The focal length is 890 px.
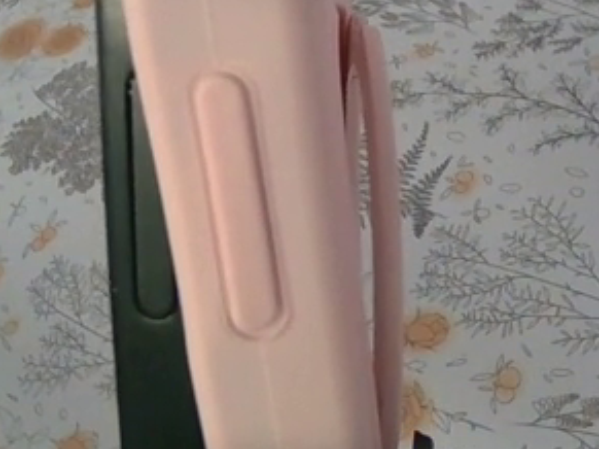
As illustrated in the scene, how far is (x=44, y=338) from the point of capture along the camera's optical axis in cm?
47.3

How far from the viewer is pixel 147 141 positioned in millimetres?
63

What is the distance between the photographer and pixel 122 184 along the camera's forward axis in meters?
0.07

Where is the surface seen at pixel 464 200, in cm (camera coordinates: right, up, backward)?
(8.1, 1.2, -42.6)

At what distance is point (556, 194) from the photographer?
0.41m

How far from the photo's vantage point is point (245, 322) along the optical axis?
60mm

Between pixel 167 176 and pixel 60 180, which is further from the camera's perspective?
pixel 60 180

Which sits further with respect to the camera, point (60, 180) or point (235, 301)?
point (60, 180)

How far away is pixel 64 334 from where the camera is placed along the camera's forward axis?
0.47 m

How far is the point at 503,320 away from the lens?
385mm

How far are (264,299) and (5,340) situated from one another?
45.1 centimetres

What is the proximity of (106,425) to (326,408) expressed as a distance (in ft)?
1.27

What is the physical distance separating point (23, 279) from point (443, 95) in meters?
0.25

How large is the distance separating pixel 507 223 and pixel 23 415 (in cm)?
25.4

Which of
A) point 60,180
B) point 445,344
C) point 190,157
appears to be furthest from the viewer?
point 60,180

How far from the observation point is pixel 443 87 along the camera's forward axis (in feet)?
1.54

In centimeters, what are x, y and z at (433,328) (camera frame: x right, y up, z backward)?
(6.0, -4.6, -39.5)

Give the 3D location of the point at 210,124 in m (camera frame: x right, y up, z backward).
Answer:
(-0.005, 0.006, -0.056)

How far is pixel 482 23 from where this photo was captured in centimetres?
48.5

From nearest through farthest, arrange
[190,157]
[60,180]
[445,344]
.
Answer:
[190,157] < [445,344] < [60,180]

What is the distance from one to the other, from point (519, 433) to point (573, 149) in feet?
0.47
